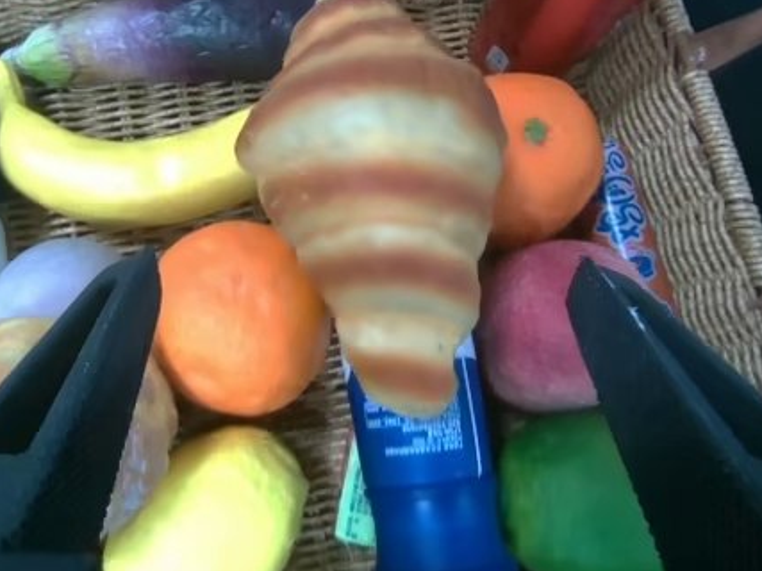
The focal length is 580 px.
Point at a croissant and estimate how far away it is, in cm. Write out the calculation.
Position in the image: (379, 190)
Edges: (293, 247), (502, 131)
Apparent size = sqrt((502 - 293)**2 + (247 - 131)**2) = 239 px
Actual size ~ 7.3 cm
Distance from the camera = focal length * actual size / apparent size = 580 * 7.3 / 239 = 17.7 cm
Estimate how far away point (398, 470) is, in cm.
19.3
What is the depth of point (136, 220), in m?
0.244
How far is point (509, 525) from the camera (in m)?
0.205
